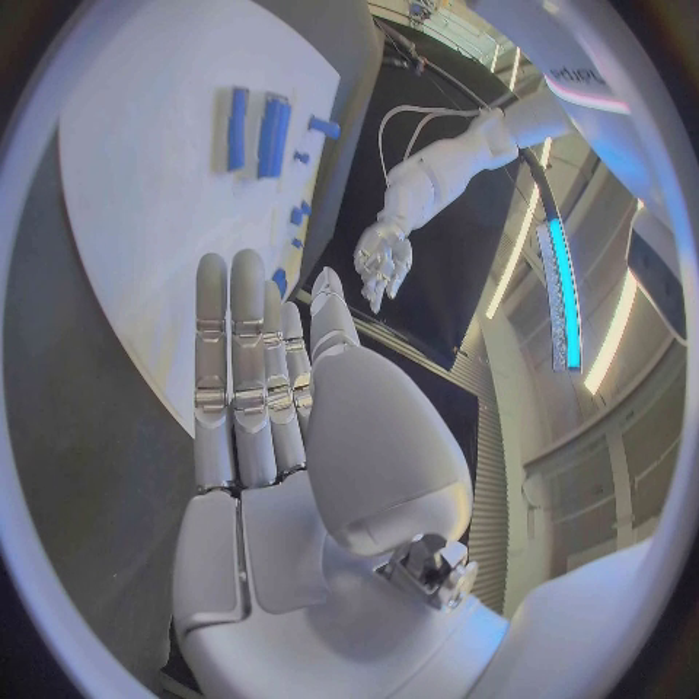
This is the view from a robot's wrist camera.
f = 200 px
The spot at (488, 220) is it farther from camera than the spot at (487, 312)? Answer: no
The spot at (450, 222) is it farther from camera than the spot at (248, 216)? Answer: yes
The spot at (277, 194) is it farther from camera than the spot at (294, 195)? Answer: no
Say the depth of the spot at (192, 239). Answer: 4.9 in
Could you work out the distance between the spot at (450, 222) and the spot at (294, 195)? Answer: 37.3 in
